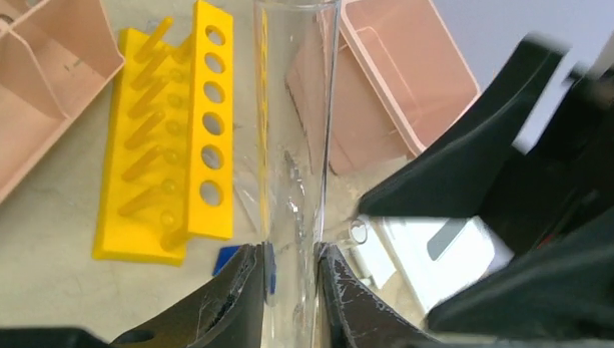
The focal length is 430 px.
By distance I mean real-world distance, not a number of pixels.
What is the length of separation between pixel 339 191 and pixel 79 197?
0.331m

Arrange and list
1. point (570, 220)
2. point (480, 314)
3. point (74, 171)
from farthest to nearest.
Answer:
1. point (74, 171)
2. point (570, 220)
3. point (480, 314)

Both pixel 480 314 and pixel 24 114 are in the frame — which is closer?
pixel 480 314

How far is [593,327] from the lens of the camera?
165 mm

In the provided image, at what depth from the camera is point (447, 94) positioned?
711 mm

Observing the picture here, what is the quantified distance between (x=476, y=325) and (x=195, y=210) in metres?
0.227

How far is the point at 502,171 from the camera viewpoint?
22.3 centimetres

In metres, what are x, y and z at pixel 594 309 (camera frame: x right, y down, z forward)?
(0.110, 0.052, 0.161)

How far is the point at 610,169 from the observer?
17.5 centimetres

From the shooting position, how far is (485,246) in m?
0.802

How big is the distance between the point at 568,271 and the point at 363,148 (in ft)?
1.295

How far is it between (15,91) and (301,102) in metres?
0.314

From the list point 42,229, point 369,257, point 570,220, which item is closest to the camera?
point 570,220

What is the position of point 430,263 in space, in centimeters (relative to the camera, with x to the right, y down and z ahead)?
(19.1, 13.8, 65.9)

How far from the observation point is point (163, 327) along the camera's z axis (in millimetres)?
77

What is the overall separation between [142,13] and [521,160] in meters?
0.421

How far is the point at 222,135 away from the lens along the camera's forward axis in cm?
36.8

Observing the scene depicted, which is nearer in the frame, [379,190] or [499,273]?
[499,273]

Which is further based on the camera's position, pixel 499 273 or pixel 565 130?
pixel 565 130

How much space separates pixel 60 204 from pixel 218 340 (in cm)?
33.6

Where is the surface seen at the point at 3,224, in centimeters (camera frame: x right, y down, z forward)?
(-22.4, 3.7, 31.8)

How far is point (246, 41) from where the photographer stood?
0.574m

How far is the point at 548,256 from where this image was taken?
0.484 feet
